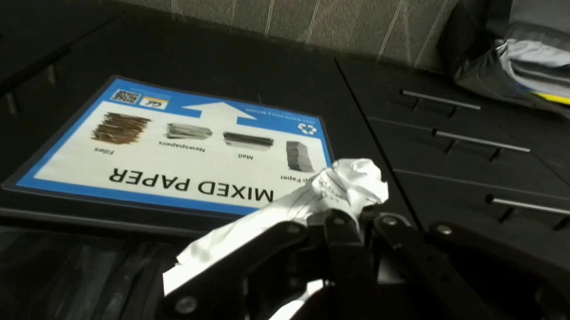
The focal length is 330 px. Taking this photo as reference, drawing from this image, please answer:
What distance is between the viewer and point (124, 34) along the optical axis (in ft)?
1.900

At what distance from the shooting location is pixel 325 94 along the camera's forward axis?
1.868ft

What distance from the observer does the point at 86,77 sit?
422 millimetres

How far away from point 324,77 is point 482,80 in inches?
14.73

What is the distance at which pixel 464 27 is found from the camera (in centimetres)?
77.2

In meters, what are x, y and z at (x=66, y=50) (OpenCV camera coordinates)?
(-0.316, -0.159, 0.469)

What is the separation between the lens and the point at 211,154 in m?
0.351

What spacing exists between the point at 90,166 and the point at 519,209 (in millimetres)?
484

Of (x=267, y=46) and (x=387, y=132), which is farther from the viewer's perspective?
(x=267, y=46)

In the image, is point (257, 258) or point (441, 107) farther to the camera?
point (441, 107)

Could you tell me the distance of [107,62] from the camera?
0.470 metres

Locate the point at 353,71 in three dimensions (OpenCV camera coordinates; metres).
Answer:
(0.150, -0.200, 0.723)

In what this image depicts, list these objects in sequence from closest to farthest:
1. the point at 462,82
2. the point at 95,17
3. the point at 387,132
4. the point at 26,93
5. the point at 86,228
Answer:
the point at 86,228 < the point at 26,93 < the point at 387,132 < the point at 95,17 < the point at 462,82

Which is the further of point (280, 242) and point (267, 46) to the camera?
point (267, 46)

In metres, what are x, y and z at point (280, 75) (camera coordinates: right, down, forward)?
(-0.011, -0.157, 0.594)

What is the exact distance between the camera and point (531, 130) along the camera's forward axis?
66.6 centimetres

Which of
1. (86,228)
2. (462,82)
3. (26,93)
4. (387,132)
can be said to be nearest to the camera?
(86,228)

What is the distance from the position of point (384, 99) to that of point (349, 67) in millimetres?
160

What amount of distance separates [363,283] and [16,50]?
543 millimetres

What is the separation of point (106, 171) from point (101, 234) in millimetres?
63

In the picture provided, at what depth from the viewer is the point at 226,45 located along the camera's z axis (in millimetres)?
660

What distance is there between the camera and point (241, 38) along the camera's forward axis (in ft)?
2.339

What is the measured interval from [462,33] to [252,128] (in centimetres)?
64.1
